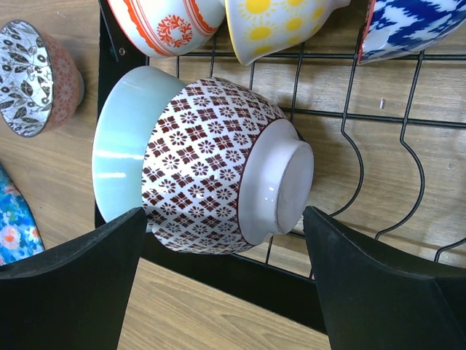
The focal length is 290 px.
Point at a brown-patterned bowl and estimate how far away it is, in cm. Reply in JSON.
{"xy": [228, 167], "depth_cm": 12.9}
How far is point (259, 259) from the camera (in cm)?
25.9
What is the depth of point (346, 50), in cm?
20.0
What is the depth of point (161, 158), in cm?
13.2
